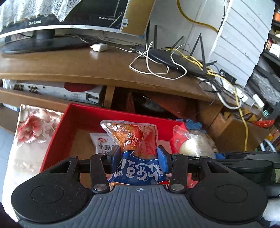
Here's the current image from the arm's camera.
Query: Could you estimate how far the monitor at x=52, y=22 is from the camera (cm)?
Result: approx. 31 cm
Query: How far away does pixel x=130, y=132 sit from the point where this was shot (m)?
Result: approx. 0.15 m
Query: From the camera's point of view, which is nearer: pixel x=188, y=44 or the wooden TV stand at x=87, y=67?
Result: the wooden TV stand at x=87, y=67
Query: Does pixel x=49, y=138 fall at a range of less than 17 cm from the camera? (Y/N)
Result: N
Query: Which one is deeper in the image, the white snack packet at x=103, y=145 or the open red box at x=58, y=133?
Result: the white snack packet
